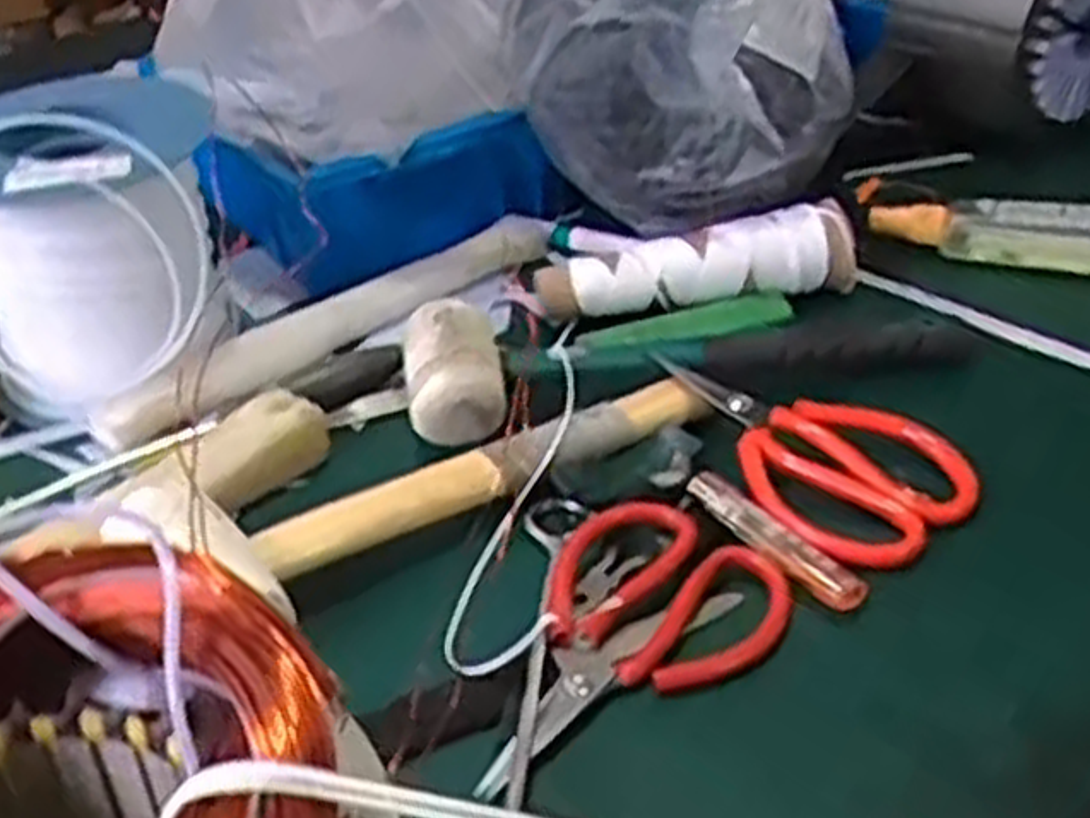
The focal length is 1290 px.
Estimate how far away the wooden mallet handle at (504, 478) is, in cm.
59.3
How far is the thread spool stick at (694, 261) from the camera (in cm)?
72.7
